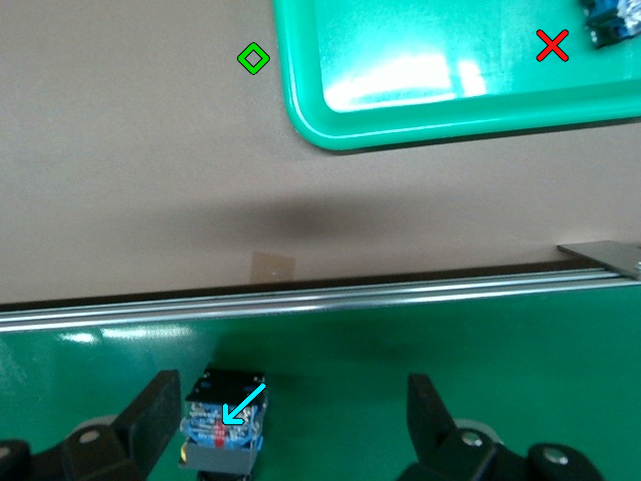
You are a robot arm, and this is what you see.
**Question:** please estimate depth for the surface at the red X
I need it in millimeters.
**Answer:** Close to 222 mm.

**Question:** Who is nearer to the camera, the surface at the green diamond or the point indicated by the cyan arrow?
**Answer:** the point indicated by the cyan arrow

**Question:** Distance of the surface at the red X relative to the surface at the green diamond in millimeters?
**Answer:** roughly 175 mm

